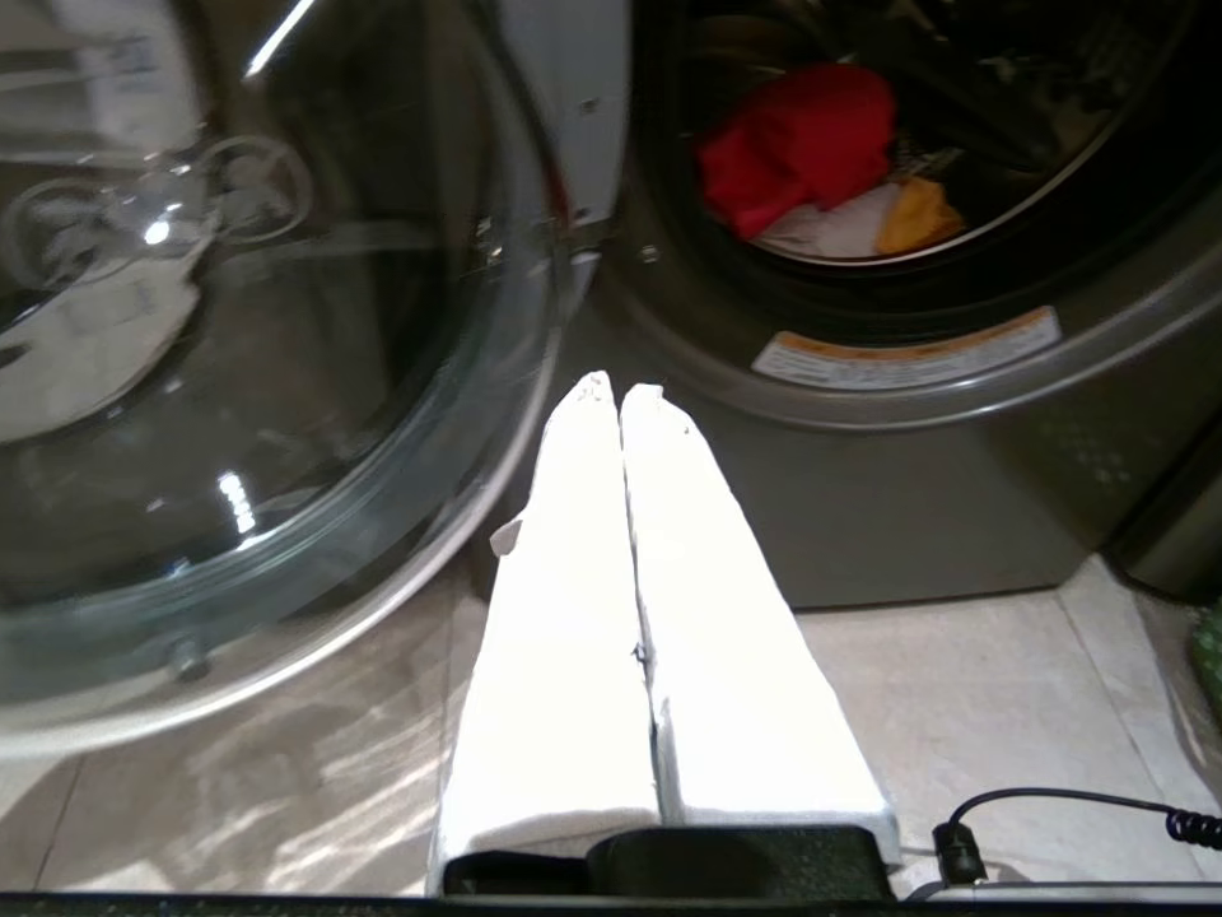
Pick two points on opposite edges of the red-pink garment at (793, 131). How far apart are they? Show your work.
Actual size ~ 11.3 cm
Edge pixels: (775, 80), (820, 207)
Apparent size = sqrt((820 - 775)**2 + (207 - 80)**2) = 135 px
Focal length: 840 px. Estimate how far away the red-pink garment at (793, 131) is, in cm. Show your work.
Distance from the camera = focal length * actual size / apparent size = 840 * 11.3 / 135 = 70.3 cm
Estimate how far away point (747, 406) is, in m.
0.655
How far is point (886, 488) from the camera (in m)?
0.732
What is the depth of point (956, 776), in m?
0.771
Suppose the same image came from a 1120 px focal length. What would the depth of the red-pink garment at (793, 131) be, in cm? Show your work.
Distance from the camera = focal length * actual size / apparent size = 1120 * 11.3 / 135 = 93.7 cm
